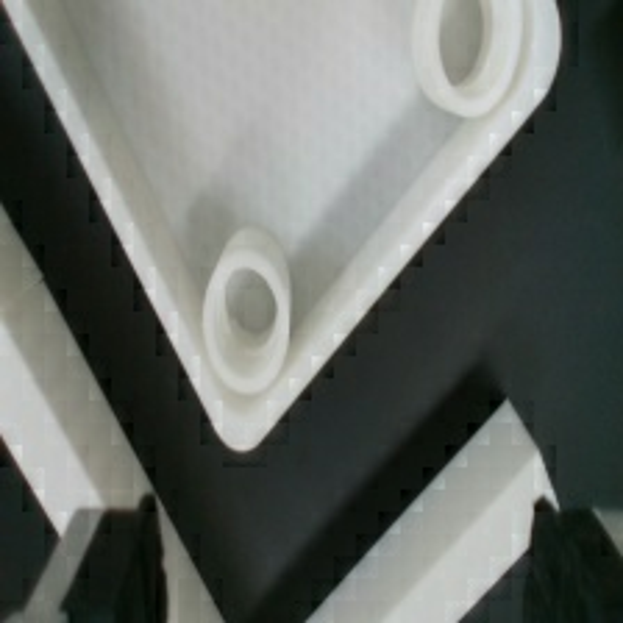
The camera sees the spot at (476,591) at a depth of 19 cm.
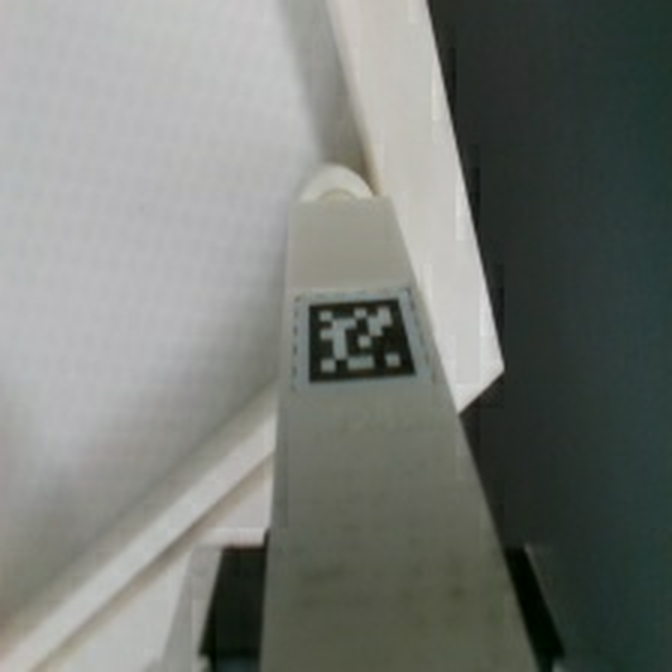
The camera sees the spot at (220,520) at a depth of 17 cm.
